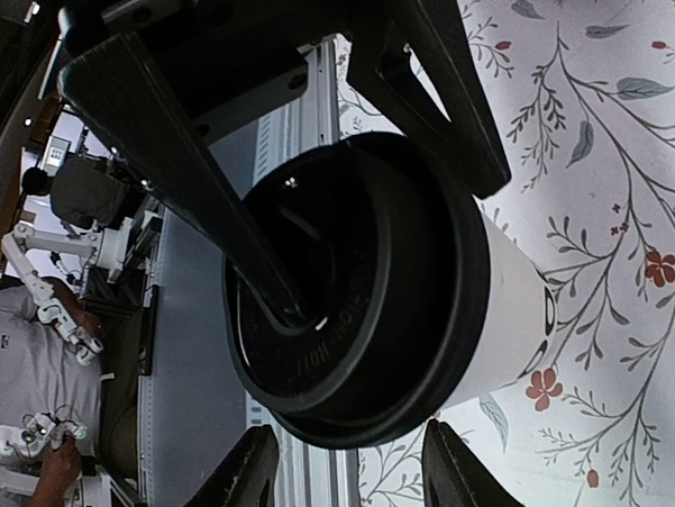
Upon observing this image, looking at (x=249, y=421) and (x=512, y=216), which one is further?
(x=249, y=421)

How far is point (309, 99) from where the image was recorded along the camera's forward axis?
0.372 m

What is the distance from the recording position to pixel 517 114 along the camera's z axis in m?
0.189

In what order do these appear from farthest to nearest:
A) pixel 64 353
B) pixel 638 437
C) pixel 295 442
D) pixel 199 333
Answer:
pixel 64 353, pixel 199 333, pixel 295 442, pixel 638 437

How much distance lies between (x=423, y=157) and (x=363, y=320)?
0.041 m

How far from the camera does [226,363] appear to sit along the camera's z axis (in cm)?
37.0

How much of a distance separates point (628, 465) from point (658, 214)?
0.348 ft

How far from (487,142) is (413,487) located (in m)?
0.182

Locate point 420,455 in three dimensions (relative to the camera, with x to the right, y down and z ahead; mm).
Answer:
(45, 110, 185)

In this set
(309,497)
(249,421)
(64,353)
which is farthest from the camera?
(64,353)

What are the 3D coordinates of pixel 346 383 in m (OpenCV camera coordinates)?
(0.002, 0.027, 0.075)

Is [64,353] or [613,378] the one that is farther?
[64,353]

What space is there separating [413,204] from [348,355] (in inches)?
1.38

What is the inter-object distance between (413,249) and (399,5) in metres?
0.069

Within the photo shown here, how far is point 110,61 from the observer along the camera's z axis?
0.065 m

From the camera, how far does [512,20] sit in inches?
7.87

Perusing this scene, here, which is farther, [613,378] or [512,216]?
[512,216]

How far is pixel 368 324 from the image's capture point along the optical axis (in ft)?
0.239

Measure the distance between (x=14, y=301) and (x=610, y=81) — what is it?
4.116 feet

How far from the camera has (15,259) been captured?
74.5 centimetres

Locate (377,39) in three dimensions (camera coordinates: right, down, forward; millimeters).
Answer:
(13, -71, 113)

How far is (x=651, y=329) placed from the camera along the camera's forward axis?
4.60 inches

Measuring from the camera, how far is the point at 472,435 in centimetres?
16.7
